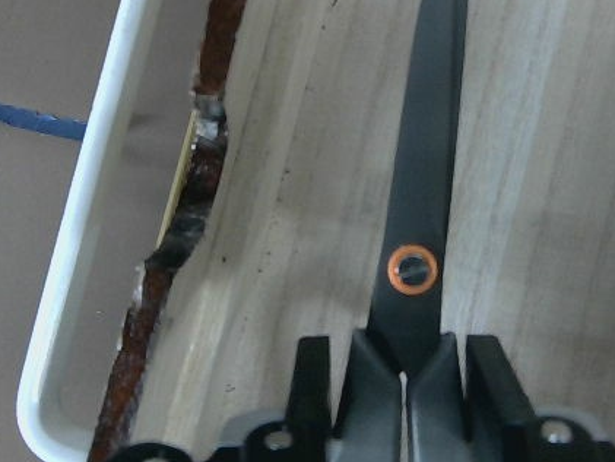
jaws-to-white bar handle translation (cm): left 9.4, down 3.0 and forward 2.7
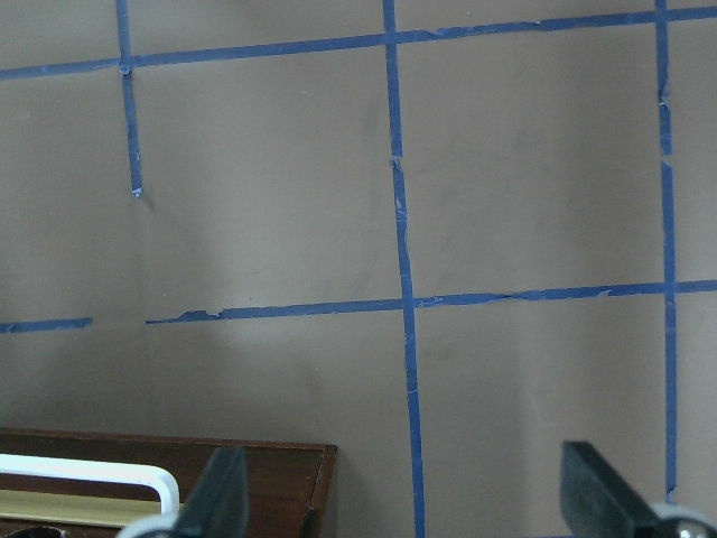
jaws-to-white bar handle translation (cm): left 23.3, down 8.8 and forward 17.5
